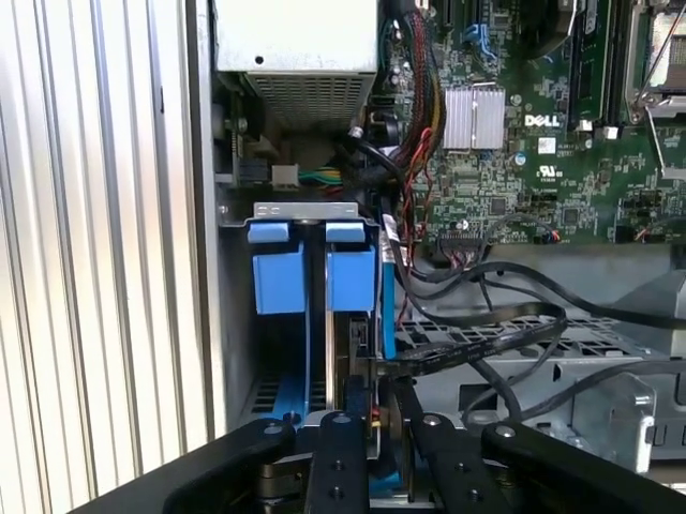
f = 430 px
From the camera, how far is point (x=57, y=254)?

32.5 cm

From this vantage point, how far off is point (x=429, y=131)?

24.7 cm

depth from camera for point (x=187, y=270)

33.6 cm

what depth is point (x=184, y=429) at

35.3 cm

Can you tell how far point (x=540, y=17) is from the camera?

25.5 cm

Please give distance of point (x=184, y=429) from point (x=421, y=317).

21.8 cm

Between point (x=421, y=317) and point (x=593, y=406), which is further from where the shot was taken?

point (x=421, y=317)

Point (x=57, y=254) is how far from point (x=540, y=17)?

37.6 cm

